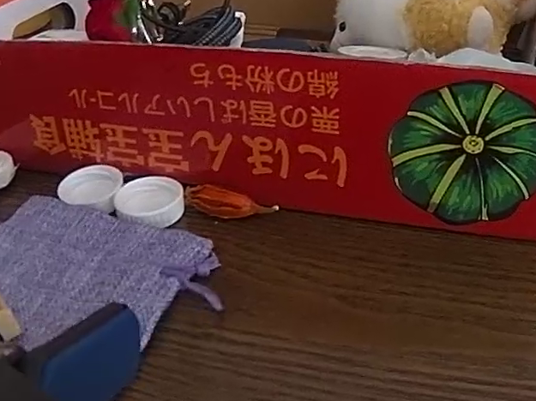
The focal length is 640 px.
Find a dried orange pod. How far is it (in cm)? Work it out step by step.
Pixel: (216, 200)
Endpoints: (185, 193), (260, 213)
Apparent span = √((260 - 185)² + (213 - 193)²) = 78 px
Physical span ≈ 3.3 cm
Distance = focal length · physical span / apparent span = 640 · 3.3 / 78 = 27.1 cm
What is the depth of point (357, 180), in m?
0.25
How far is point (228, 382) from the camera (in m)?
0.18
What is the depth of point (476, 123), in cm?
22.2
